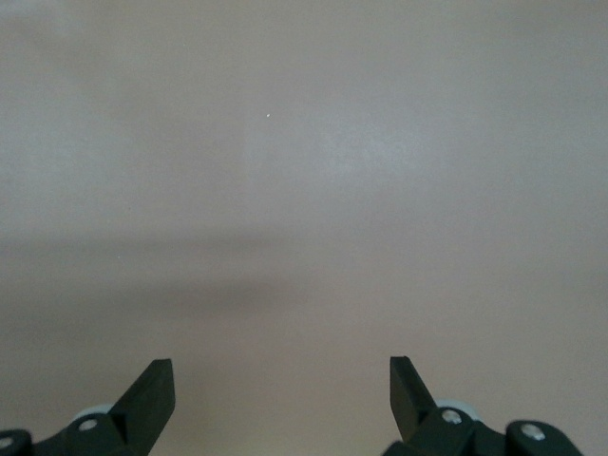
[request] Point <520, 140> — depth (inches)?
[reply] 24.0
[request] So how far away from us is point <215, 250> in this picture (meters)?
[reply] 0.620
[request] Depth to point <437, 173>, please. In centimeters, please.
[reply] 61.2
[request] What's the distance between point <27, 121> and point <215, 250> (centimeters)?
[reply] 36.9
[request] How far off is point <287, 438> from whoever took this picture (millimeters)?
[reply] 659
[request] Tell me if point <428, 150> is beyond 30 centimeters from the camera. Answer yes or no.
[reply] yes
